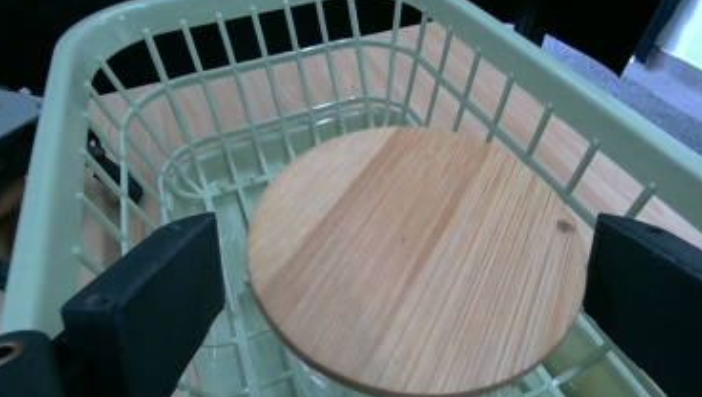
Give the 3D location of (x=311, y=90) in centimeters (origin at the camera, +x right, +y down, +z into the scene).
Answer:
(-4.2, -11.7, 45.6)

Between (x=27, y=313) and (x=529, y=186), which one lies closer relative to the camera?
(x=529, y=186)

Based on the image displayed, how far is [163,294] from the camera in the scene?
0.234 feet

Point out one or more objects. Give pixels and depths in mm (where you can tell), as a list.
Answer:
- wire wall [496, 104]
- round wooden lid [414, 260]: 80 mm

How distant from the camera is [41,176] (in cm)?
15.9

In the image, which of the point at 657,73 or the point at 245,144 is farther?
the point at 657,73

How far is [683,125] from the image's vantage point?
1.354 meters

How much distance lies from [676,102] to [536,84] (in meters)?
1.654

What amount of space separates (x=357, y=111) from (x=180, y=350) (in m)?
0.291

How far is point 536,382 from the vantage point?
0.722 feet

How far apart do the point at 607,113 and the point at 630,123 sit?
0.011 m

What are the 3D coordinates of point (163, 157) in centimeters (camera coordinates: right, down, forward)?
(-17.9, -3.9, 40.2)

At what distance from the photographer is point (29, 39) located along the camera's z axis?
100.7 centimetres

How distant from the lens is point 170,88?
0.289 m

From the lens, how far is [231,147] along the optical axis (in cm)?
32.8

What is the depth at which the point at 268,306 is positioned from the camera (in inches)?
2.91

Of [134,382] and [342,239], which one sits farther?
[342,239]

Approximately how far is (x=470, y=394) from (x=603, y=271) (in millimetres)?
43
